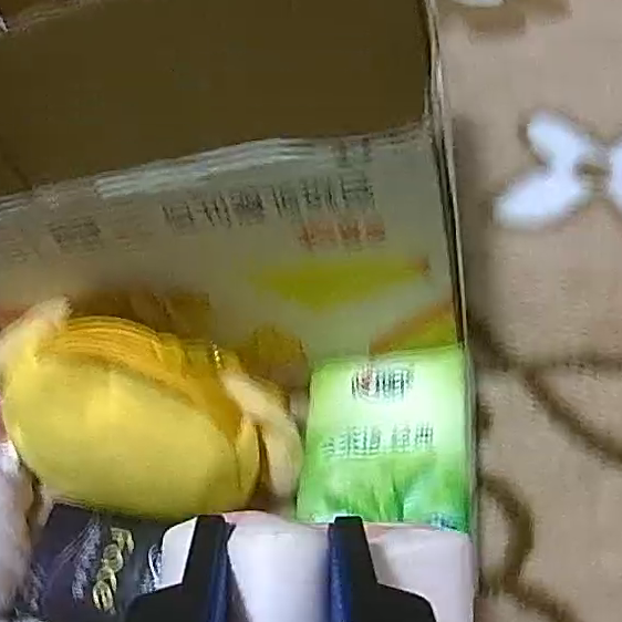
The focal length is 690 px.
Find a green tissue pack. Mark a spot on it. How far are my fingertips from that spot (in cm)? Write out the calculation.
Where the fingertips would meet: at (283, 551), depth: about 12.9 cm
Green tissue pack: at (387, 429), depth: about 20.2 cm
Forward = object depth - fingertip depth = 20.2 - 12.9 = 7.3 cm
Right of the fingertips: about 3.2 cm
Down from the fingertips: about -1.7 cm
Distance = sqrt(forward^2 + right^2 + down^2) = sqrt(7.3^2 + 3.2^2 + (-1.7)^2) = 8.1 cm
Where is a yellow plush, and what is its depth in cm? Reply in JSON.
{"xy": [135, 420], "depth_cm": 19.9}
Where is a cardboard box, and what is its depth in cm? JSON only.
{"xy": [116, 149], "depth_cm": 33.9}
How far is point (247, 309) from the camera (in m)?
0.209
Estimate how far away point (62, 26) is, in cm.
27.5
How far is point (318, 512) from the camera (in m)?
0.196
